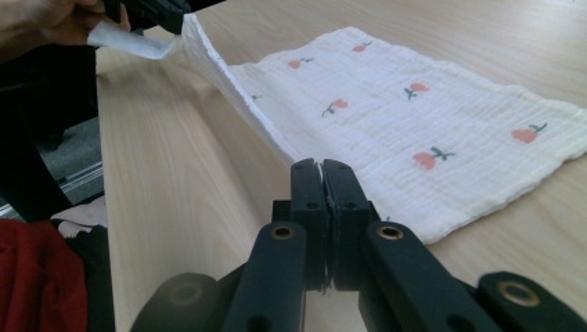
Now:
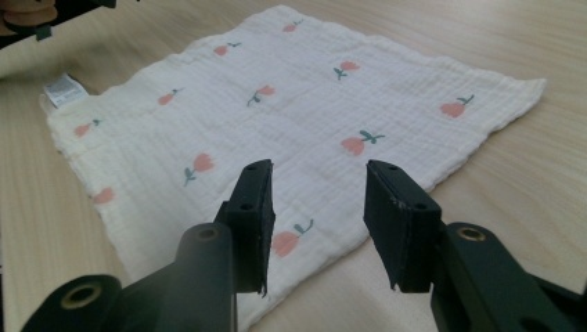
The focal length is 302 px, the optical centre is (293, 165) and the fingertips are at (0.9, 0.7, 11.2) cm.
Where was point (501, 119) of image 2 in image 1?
[577, 149]
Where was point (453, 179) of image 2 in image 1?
[524, 200]
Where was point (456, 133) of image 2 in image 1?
[528, 158]
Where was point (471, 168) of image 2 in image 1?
[539, 193]
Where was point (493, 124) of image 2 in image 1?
[567, 153]
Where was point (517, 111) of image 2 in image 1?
out of view
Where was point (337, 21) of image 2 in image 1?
[405, 44]
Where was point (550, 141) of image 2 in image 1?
out of view
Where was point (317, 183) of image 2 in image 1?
[391, 191]
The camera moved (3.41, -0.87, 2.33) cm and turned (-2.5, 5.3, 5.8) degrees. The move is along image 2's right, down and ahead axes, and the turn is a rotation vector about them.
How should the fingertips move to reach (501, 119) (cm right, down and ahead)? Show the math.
Same point in image 1: (577, 149)
Lens distortion: small
With the camera's turn undone = (577, 149) rotated by (2.5, -5.3, -5.8) degrees = (526, 112)
Parallax in x = 526 - 501 = 25 px
Pixels from centre = 526 - 293 = 233 px
Depth = (focal length * move right - pixels from centre * move ahead) / parallax = (302 * 3.41 - 233 * 2.33) / 25 = (1029.82 - 542.89) / 25 = 486.93 / 25 = 19.5 cm
Right of the camera: about 13.6 cm
Down from the camera: about -3.0 cm
From the fingertips = (right, down, depth) - fingertips = (13.6, -3.0, 19.5) - (0.9, 0.7, 11.2) = (12.7, -3.7, 8.3) cm
Between the fingers? no
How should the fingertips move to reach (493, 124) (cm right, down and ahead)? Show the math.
Same point in image 1: (567, 153)
Lens distortion: small
With the camera's turn undone = (567, 153) rotated by (2.5, -5.3, -5.8) degrees = (518, 117)
Parallax in x = 518 - 493 = 25 px
Pixels from centre = 518 - 293 = 225 px
Depth = (focal length * move right - pixels from centre * move ahead) / parallax = (302 * 3.41 - 225 * 2.33) / 25 = (1029.82 - 524.25) / 25 = 505.57 / 25 = 20.2 cm
Right of the camera = (x - centre x) * depth / focal length = (493 - 293) * 20.2 / 302 = 13.4 cm
Down from the camera = (y - centre y) * depth / focal length = (124 - 165) * 20.2 / 302 = -2.7 cm
From the fingertips = (right, down, depth) - fingertips = (13.4, -2.7, 20.2) - (0.9, 0.7, 11.2) = (12.5, -3.4, 9.0) cm
Between the fingers? no
